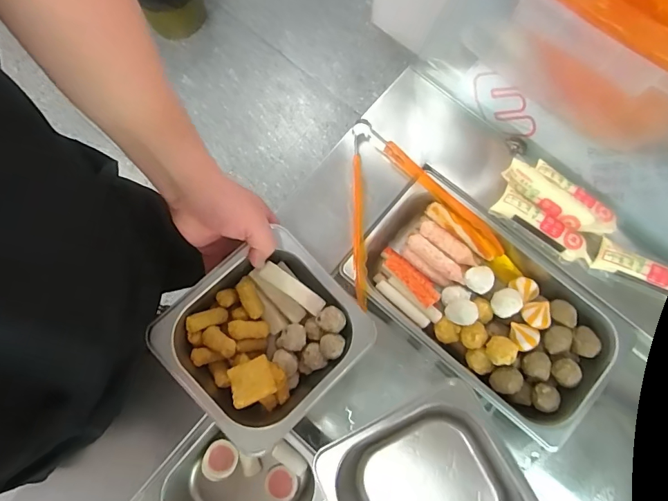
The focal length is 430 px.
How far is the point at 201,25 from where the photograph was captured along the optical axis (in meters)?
1.509

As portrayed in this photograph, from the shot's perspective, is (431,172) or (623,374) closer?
(431,172)

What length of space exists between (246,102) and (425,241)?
1.084m

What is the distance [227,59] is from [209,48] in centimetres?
7.4

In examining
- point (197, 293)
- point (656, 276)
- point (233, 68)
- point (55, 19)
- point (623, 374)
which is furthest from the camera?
point (233, 68)

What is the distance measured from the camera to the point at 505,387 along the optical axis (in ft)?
1.712

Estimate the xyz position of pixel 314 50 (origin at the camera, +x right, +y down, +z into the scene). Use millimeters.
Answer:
(-68, -686, 1478)

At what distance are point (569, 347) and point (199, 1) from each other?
159.7 cm

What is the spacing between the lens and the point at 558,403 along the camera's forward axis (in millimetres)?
519

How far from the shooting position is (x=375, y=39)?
148.5 centimetres

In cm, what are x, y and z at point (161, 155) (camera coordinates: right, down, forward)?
(-14.7, -8.1, 36.7)

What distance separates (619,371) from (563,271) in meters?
0.259

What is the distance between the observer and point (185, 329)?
428mm

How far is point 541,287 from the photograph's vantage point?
0.555m

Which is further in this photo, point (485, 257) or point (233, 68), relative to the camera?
point (233, 68)

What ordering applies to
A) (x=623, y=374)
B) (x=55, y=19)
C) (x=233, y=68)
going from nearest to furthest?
(x=55, y=19)
(x=623, y=374)
(x=233, y=68)

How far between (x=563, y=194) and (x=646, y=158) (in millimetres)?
130

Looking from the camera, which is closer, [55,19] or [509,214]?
[55,19]

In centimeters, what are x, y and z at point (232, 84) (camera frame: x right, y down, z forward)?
(-34.5, -56.2, 145.3)

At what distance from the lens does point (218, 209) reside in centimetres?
39.5

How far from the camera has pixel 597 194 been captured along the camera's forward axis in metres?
0.518

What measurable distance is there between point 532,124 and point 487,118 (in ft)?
0.177

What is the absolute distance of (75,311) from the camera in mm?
296
